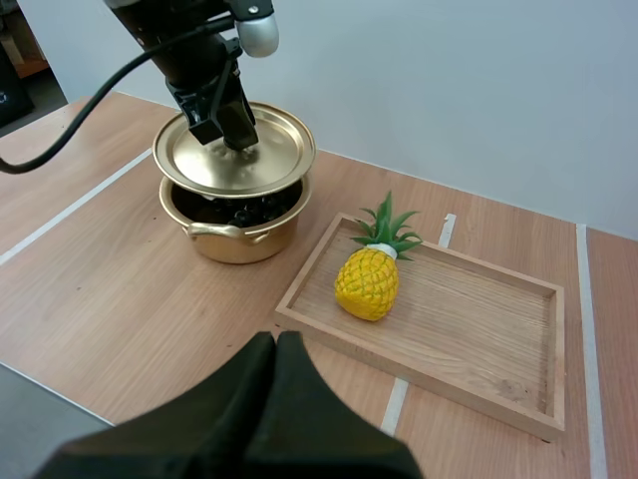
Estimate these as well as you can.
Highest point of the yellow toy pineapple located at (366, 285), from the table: 7 cm
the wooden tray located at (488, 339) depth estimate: 38 cm
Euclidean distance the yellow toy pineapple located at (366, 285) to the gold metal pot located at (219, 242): 16 cm
